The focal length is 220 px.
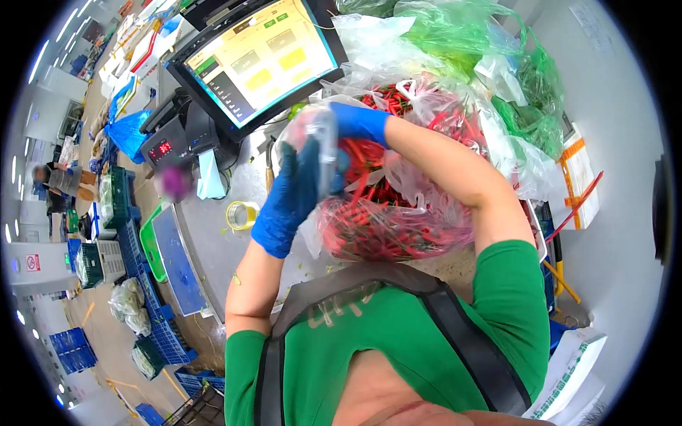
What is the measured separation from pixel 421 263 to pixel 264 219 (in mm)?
1374

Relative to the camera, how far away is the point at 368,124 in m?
0.28

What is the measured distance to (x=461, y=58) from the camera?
49.1 centimetres

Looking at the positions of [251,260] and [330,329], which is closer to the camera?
[330,329]

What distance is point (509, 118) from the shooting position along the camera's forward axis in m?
0.51

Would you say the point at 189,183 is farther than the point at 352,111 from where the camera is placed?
Yes

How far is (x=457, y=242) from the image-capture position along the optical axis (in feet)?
1.29

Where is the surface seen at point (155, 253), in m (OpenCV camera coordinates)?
(-1.456, 0.341, 1.279)

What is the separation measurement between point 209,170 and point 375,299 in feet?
2.08

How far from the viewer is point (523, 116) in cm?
53.2

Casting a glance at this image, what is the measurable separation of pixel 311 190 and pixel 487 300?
254 millimetres

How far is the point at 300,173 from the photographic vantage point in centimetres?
26.8

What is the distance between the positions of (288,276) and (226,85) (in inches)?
22.84

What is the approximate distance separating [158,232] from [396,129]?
1303mm

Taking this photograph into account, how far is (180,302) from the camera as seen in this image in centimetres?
91.2

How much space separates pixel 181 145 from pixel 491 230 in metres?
0.84

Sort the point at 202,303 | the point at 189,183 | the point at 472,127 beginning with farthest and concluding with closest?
1. the point at 202,303
2. the point at 189,183
3. the point at 472,127

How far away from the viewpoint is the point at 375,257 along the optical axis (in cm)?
46.6

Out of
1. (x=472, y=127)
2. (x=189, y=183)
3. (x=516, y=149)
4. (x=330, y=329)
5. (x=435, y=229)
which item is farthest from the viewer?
(x=189, y=183)

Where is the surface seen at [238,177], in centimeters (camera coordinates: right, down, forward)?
(-33.5, -11.5, 68.8)

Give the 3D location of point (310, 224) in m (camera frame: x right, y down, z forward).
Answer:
(-0.069, 0.036, 0.590)

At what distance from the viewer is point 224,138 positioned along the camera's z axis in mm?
578
